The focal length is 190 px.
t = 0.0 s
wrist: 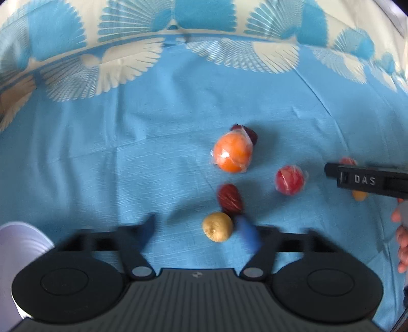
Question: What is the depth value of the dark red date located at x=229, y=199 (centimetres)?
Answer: 16.7 cm

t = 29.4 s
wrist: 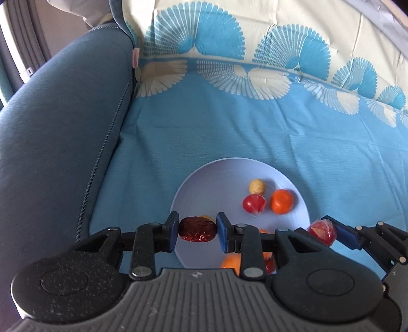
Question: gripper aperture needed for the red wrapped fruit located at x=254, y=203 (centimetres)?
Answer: 3.0 cm

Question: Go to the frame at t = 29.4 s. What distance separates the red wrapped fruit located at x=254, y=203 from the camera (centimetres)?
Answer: 24.8 cm

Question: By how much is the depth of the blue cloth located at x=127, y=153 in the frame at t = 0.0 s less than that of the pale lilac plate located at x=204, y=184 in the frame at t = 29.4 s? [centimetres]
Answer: 7.1 cm

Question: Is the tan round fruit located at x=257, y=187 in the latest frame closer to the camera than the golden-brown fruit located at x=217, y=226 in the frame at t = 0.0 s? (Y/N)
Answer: N

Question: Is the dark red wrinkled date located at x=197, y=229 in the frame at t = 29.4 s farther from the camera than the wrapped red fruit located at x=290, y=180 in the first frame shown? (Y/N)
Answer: N

